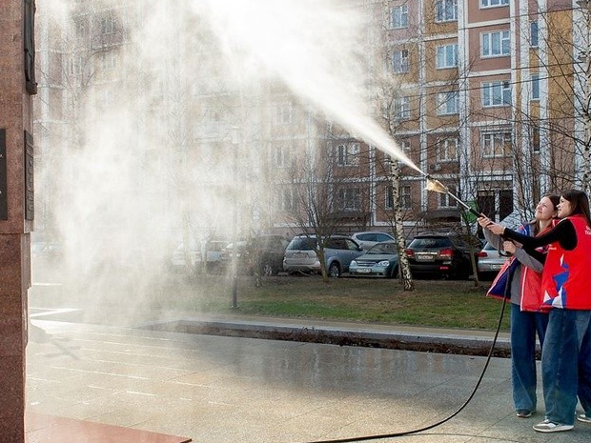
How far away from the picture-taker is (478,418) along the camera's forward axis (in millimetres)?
6538

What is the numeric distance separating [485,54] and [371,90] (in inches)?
941

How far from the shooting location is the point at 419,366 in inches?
365

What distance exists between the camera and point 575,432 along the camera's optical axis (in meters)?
6.03

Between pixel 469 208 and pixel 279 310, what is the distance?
9.40 meters

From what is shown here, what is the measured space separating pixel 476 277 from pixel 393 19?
676cm

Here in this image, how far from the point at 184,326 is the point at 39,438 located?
7.06m

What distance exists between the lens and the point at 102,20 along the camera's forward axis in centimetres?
2398

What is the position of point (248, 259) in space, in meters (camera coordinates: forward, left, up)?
(23.40, 1.35, -1.09)

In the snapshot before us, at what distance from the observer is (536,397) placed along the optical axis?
21.9ft

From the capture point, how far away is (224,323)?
43.0ft

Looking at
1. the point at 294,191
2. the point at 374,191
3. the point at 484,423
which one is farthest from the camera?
the point at 374,191

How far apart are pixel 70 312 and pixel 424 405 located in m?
10.1

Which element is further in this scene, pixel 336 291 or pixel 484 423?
pixel 336 291

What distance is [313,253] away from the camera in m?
26.8

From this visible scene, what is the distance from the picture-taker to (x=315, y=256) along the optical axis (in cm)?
2658

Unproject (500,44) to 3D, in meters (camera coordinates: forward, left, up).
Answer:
(40.63, -10.03, 8.64)

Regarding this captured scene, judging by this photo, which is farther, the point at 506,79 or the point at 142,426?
the point at 506,79

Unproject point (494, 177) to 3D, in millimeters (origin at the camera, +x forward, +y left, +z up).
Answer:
(22174, -5330, 1170)

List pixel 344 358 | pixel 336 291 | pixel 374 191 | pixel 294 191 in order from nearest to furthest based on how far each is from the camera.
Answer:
pixel 344 358 < pixel 336 291 < pixel 294 191 < pixel 374 191

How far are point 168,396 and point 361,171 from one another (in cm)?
1791

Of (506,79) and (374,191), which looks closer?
(374,191)

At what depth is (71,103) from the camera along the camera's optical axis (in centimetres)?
2430
